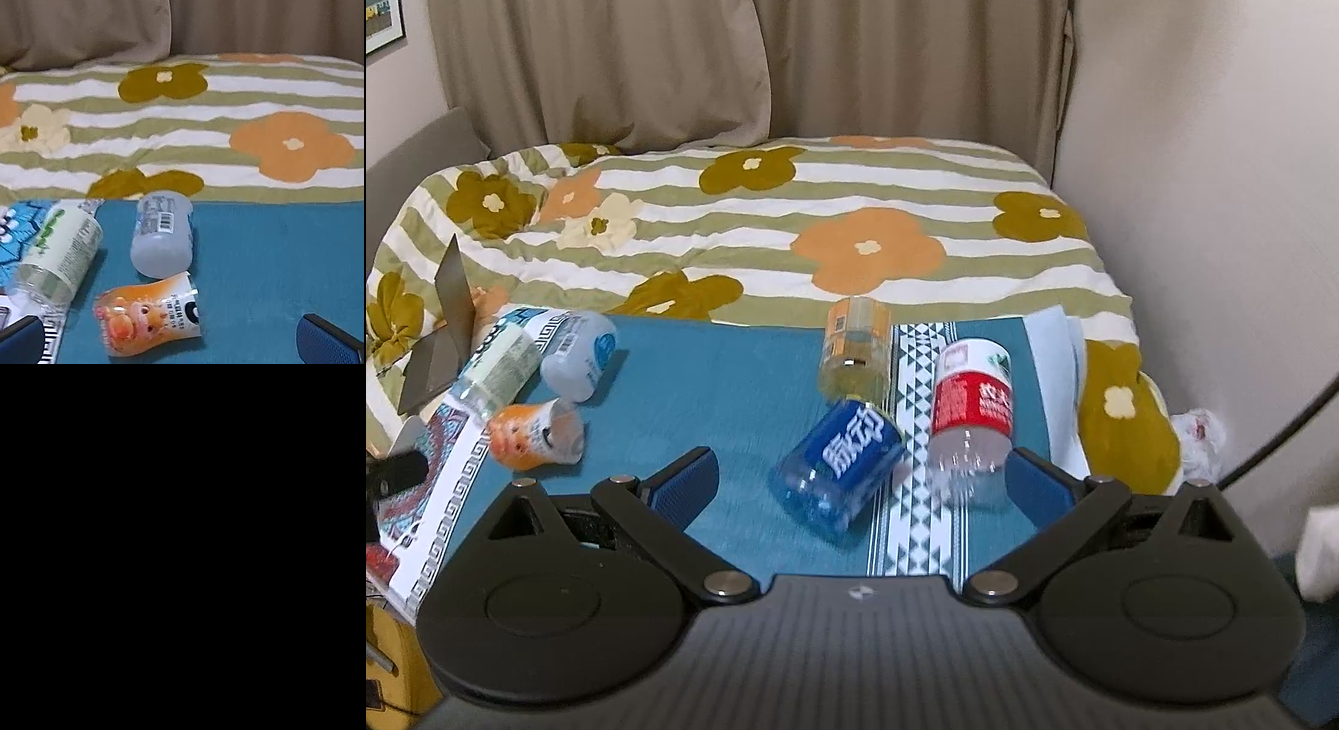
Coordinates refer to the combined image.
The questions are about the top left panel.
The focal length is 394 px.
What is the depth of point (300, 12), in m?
1.270
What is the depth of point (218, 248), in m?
0.426
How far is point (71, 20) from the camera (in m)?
1.267
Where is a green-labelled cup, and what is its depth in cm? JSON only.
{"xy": [61, 254], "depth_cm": 36.1}
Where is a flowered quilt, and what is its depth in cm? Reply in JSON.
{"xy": [231, 111], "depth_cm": 98.3}
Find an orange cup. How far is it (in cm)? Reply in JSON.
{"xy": [149, 320], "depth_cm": 31.1}
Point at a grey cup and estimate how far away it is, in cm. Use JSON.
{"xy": [163, 240], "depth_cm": 36.7}
